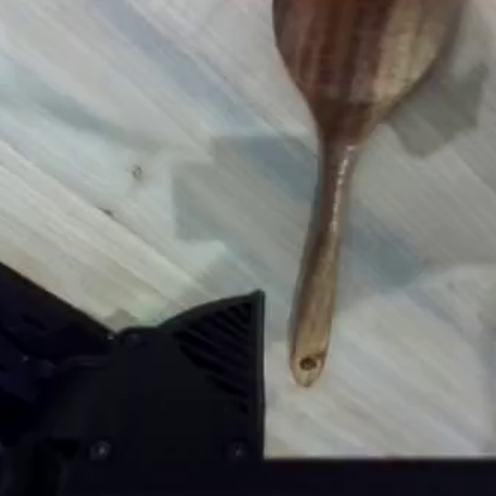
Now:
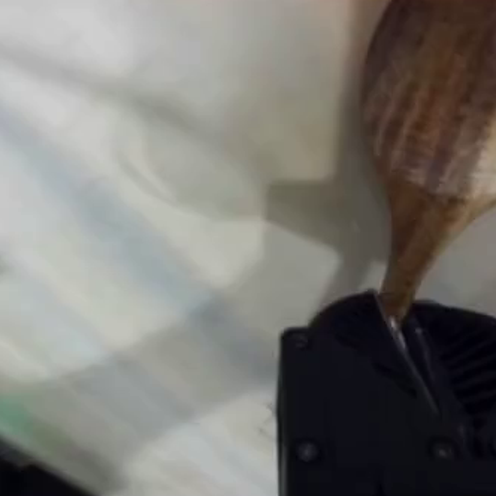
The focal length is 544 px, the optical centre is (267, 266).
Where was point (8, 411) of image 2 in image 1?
[147, 320]
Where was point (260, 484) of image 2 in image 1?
[372, 375]
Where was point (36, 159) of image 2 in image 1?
[173, 65]
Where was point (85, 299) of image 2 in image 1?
[214, 198]
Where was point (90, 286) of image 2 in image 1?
[218, 184]
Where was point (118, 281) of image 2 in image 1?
[242, 176]
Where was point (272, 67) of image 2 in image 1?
out of view
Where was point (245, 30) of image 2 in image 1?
out of view
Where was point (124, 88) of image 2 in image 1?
out of view
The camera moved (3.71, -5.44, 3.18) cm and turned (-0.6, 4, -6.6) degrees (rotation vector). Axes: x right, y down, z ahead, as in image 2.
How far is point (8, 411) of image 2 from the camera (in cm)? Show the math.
Same point in image 1: (147, 320)
Lens distortion: small
With the camera's turn undone = (147, 320) rotated by (0.6, -4, 6.6) degrees = (101, 299)
Shift in y = 299 - 411 = -112 px
Pixels from centre = 299 - 266 = 33 px
Depth = (focal length × move down - pixels from centre × move ahead) / shift = (544 × (-5.44) - 33 × 3.18) / (-112) = (-2959.36 - 104.94) / (-112) = -3064.3 / (-112) = 27.4 cm
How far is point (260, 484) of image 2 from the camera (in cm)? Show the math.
Same point in image 1: (372, 375)
Lens distortion: small
With the camera's turn undone = (372, 375) rotated by (0.6, -4, 6.6) degrees = (320, 377)
Shift in y = 377 - 484 = -107 px
Pixels from centre = 377 - 266 = 111 px
Depth = (focal length × move down - pixels from centre × move ahead) / shift = (544 × (-5.44) - 111 × 3.18) / (-107) = (-2959.36 - 352.98) / (-107) = -3312.34 / (-107) = 31.0 cm
